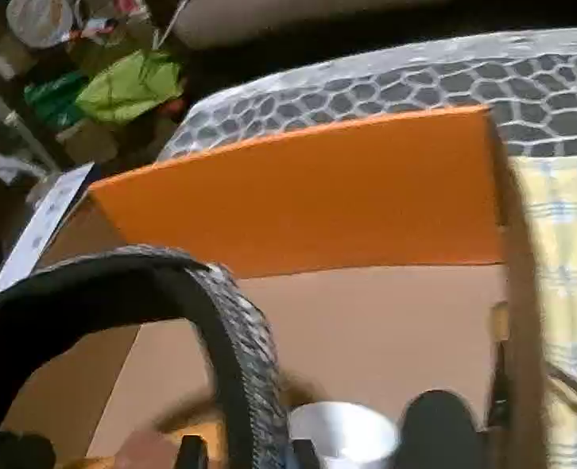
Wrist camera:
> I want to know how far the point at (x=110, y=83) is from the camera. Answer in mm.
1161 mm.
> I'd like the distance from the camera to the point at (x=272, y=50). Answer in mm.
977 mm.
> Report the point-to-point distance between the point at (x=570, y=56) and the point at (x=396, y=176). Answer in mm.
275 mm.
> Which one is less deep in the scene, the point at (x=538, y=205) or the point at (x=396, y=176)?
The point at (x=396, y=176).
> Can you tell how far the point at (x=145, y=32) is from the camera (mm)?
1097 mm.
